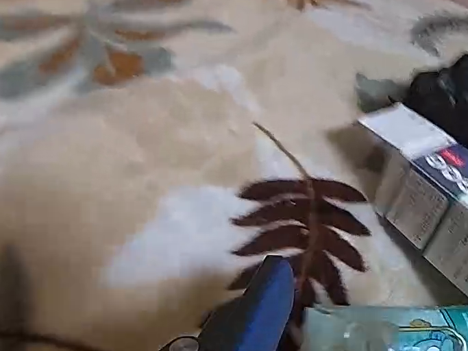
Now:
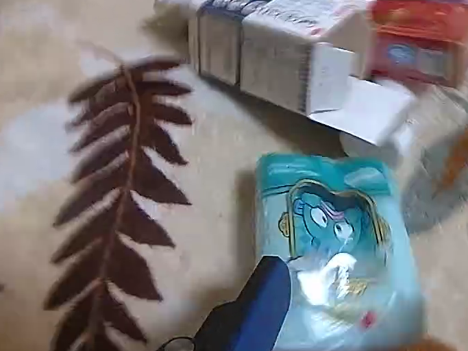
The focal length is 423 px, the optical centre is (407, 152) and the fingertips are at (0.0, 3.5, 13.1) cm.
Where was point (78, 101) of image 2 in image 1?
[249, 198]
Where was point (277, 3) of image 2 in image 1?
out of view
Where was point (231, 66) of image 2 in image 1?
[424, 232]
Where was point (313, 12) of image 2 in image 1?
out of view
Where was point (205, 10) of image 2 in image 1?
[415, 166]
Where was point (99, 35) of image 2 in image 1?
[282, 126]
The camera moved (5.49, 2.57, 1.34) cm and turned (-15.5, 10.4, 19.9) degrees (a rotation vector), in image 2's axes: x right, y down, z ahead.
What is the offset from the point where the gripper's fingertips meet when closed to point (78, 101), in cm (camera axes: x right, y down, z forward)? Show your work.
Match in image 1: (249, 198)
Lens distortion: too large to triangulate
Estimated depth ≈ 14.9 cm
Right of the camera ≈ -15.1 cm
Down from the camera ≈ -2.4 cm
From the fingertips = (right, down, depth) - fingertips = (-15.1, -2.4, 14.9) - (0.0, 3.5, 13.1) = (-15.1, -5.9, 1.8) cm
Would the fingertips close on that exact spot? no
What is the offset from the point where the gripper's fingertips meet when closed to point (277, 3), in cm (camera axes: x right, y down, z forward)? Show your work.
Match in image 1: out of view, so can't triangulate
Estimated depth ≈ 17.0 cm
Right of the camera ≈ -5.7 cm
Down from the camera ≈ -6.5 cm
From the fingertips = (right, down, depth) - fingertips = (-5.7, -6.5, 17.0) - (0.0, 3.5, 13.1) = (-5.7, -10.0, 3.9) cm
Would the fingertips close on that exact spot? no
